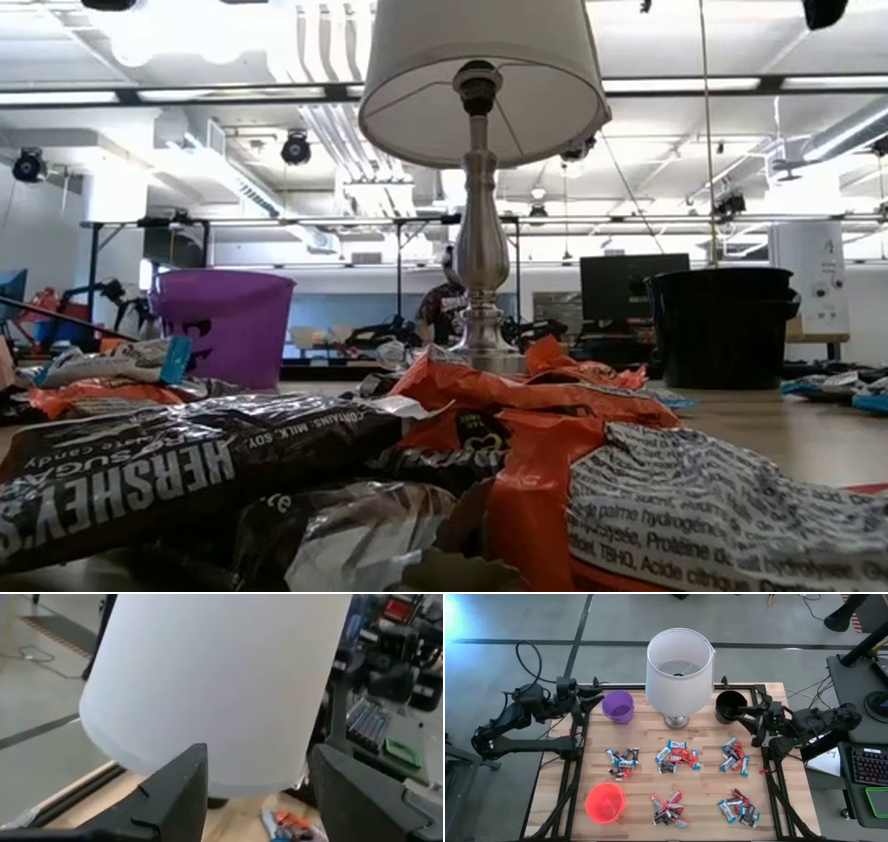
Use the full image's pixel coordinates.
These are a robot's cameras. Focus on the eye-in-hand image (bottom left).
Measure how far the lampshade located at <218, 653> is from the gripper's fingertips. 16 centimeters.
